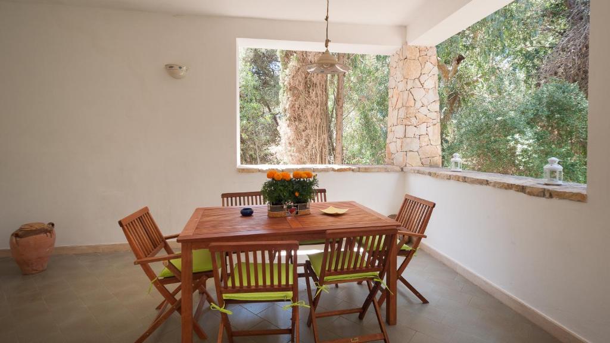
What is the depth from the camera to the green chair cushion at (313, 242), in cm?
260.2
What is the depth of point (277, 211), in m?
2.391
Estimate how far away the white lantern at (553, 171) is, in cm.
229.5
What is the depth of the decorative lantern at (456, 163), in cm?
356.2
